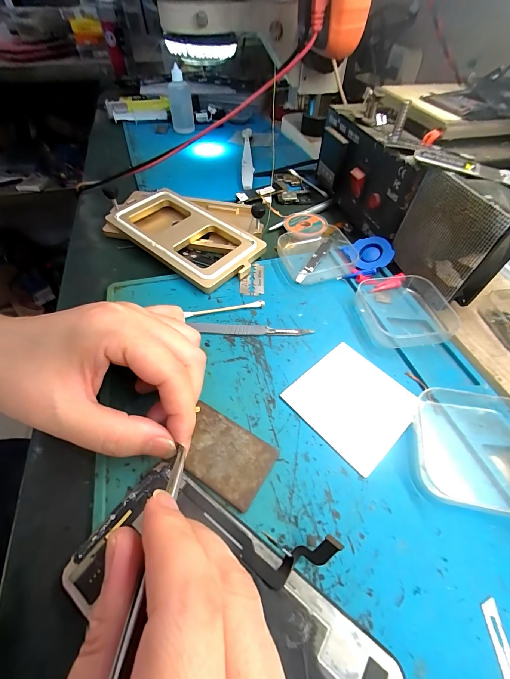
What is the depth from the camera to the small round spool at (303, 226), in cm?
30.6
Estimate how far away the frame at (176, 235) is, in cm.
28.9
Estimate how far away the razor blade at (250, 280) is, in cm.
26.0
